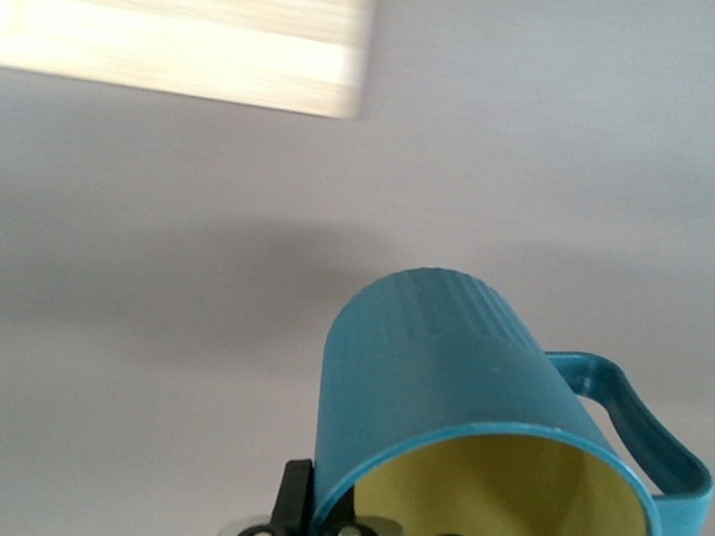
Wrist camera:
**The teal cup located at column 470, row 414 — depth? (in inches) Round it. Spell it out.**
five inches

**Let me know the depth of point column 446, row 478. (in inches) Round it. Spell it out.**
eight inches

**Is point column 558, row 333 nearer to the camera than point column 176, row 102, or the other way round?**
point column 176, row 102

